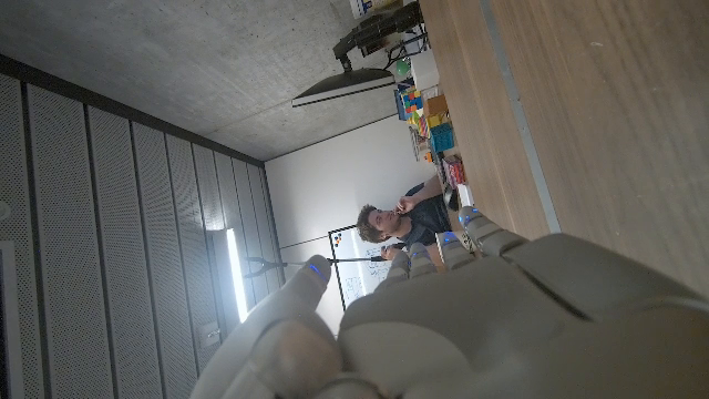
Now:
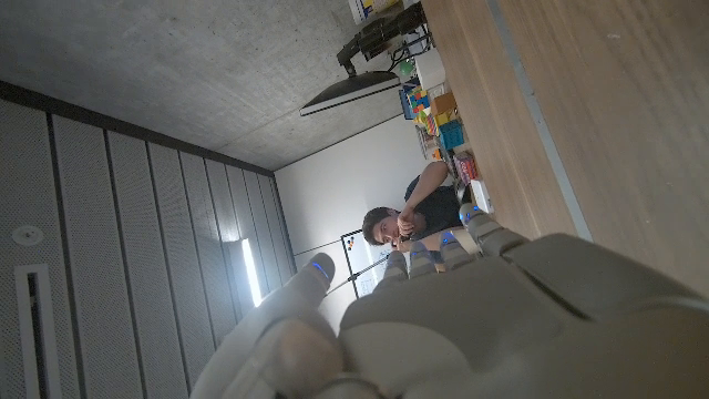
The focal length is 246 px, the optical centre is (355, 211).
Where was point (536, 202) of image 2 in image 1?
[517, 208]
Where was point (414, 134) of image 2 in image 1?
[408, 135]
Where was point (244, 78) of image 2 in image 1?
[237, 63]
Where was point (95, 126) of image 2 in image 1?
[75, 100]
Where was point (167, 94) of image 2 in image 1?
[155, 73]
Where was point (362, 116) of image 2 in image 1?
[357, 113]
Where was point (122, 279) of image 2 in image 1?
[96, 262]
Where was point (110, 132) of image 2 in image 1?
[91, 107]
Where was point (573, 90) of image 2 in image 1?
[556, 97]
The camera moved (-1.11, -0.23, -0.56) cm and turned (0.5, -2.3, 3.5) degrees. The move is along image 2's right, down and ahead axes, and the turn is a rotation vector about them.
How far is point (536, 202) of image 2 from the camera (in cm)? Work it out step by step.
Match in image 1: (517, 208)
Lens distortion: small
Corrected for the turn = (517, 208) rotated by (-0.5, 2.3, -3.5) degrees = (531, 200)
Parallax in x = 531 − 536 = -5 px, too small to triangulate
Depth by eye ≈ 30.5 cm
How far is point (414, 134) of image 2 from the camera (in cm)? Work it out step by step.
Match in image 1: (408, 135)
Lens distortion: small
Corrected for the turn = (408, 135) rotated by (-0.5, 2.3, -3.5) degrees = (414, 133)
Parallax in y = 133 − 134 = -1 px, too small to triangulate
Depth by eye ≈ 228.1 cm
